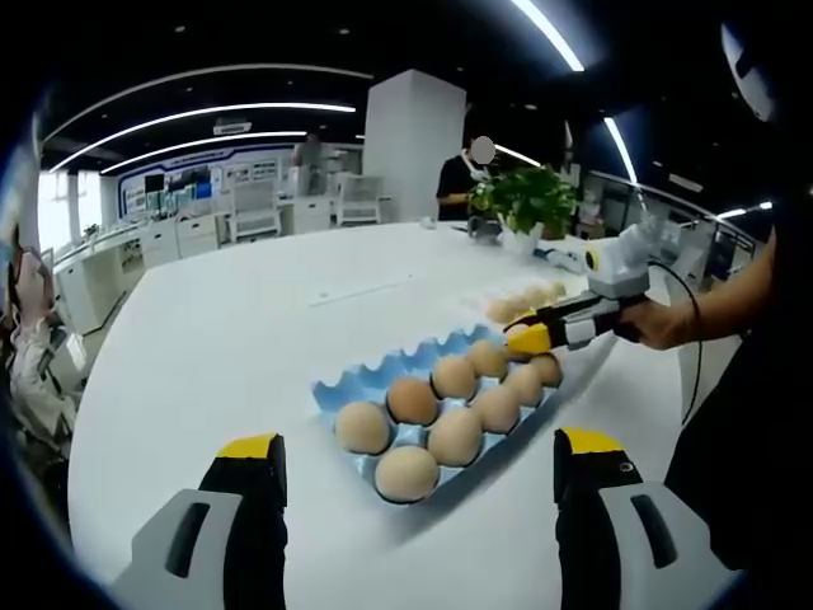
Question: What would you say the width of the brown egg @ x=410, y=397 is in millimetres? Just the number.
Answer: 40

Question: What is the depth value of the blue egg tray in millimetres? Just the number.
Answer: 256

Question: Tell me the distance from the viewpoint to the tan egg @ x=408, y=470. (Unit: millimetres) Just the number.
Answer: 150

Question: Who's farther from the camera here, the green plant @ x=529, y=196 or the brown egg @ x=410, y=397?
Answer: green plant

